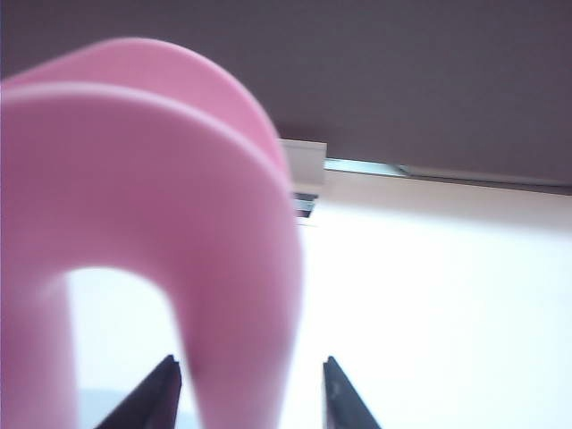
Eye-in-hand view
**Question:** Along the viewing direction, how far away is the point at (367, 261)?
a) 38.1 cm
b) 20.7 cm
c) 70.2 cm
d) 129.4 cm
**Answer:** a) 38.1 cm

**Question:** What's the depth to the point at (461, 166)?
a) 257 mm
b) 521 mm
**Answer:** b) 521 mm

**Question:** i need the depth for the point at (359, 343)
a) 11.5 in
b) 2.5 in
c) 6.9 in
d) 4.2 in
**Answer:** a) 11.5 in

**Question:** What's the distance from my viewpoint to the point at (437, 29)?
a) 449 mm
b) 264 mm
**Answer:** a) 449 mm

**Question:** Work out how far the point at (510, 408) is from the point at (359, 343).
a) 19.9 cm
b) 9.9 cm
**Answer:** b) 9.9 cm

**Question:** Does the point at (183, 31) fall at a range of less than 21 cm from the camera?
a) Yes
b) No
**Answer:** b) No

